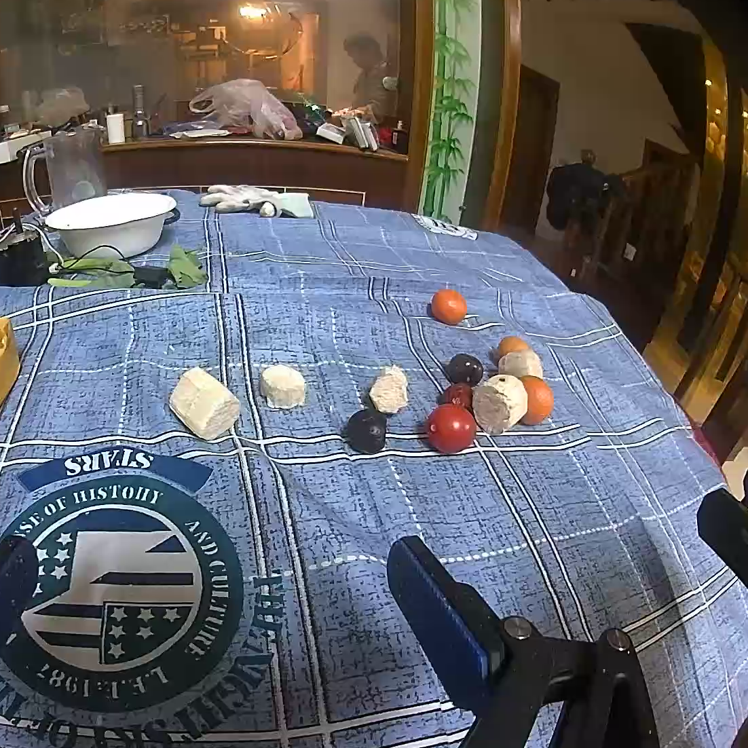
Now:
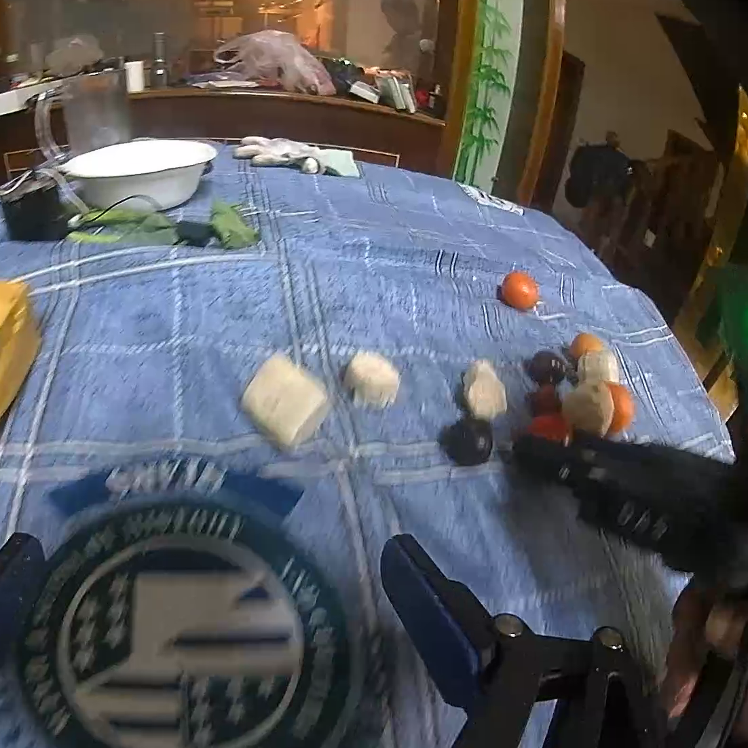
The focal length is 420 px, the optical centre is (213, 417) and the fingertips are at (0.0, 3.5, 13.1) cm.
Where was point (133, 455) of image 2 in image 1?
[84, 448]
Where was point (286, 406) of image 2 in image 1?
[198, 405]
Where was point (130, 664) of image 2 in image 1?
[66, 597]
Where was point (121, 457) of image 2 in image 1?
[74, 450]
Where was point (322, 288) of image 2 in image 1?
[249, 316]
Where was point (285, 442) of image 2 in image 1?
[199, 433]
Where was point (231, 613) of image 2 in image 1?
[148, 559]
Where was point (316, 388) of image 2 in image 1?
[227, 392]
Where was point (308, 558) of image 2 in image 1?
[213, 519]
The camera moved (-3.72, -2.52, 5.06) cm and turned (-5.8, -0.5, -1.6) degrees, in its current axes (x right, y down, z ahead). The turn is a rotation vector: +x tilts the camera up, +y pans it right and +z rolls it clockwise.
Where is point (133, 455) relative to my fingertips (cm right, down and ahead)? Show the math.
Match in image 1: (84, 448)
Lens distortion: small
With the camera's turn undone = (84, 448) rotated by (5.8, 0.5, 1.6) degrees = (88, 402)
Parallax in y = 402 − 455 = -53 px
Pixels from centre = 402 − 417 = -15 px
Depth = (focal length × move down − pixels from centre × move ahead) / parallax = (420 × (-2.52) − (-15) × 5.06) / (-53) = (-1058.4 − (-75.9)) / (-53) = -982.5 / (-53) = 18.5 cm
Right of the camera = (x − centre x) × depth / focal length = (133 − 213) × 18.5 / 420 = -3.5 cm
Down from the camera = (y − centre y) × depth / focal length = (455 − 417) × 18.5 / 420 = 1.7 cm
Offset = (right, down, depth) − fingertips = (-3.5, 1.7, 18.5) − (0.0, 3.5, 13.1) = (-3.5, -1.8, 5.4) cm
Between the fingers? no
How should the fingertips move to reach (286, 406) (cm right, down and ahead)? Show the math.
Match in image 1: (198, 405)
Lens distortion: small
With the camera's turn undone = (198, 405) rotated by (5.8, 0.5, 1.6) degrees = (203, 362)
Parallax in x = 203 − 286 = -83 px
Pixels from centre = 203 − 213 = -10 px
Depth = (focal length × move right − pixels from centre × move ahead) / parallax = (420 × (-3.72) − (-10) × 5.06) / (-83) = (-1562.4 − (-50.6)) / (-83) = -1511.8 / (-83) = 18.2 cm
Right of the camera = (x − centre x) × depth / focal length = (286 − 213) × 18.2 / 420 = 3.2 cm
Down from the camera = (y − centre y) × depth / focal length = (406 − 417) × 18.2 / 420 = -0.5 cm
Offset = (right, down, depth) − fingertips = (3.2, -0.5, 18.2) − (0.0, 3.5, 13.1) = (3.2, -4.0, 5.1) cm
Between the fingers? no
